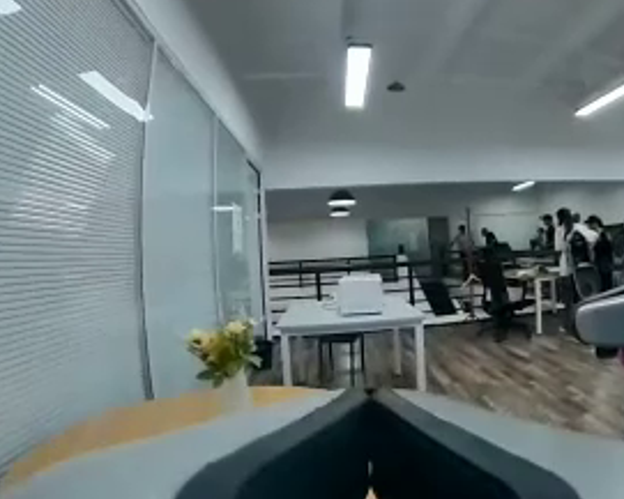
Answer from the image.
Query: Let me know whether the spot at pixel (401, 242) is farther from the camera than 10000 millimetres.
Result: no
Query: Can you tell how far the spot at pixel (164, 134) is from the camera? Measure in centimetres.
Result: about 186.5 centimetres
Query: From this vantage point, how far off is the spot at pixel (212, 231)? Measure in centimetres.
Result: about 272.1 centimetres
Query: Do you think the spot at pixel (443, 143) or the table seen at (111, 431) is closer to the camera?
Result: the table seen at (111, 431)
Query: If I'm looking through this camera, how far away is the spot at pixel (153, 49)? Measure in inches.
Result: about 64.3 inches
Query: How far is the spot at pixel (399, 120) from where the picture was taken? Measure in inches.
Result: about 178.2 inches
